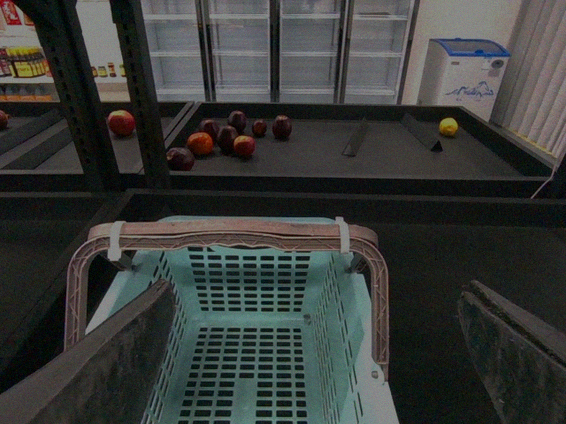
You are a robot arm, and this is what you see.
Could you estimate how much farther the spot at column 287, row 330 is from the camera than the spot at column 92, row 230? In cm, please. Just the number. 28.2
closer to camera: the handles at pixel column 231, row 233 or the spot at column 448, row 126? handles at pixel column 231, row 233
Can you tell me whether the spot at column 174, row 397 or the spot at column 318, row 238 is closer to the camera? spot at column 318, row 238
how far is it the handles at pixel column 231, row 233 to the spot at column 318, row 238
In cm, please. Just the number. 7.6
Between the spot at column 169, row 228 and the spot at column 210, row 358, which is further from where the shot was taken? spot at column 210, row 358
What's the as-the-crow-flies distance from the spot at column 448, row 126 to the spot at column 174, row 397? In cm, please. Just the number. 139.6
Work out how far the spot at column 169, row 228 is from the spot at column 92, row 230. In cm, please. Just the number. 6.8
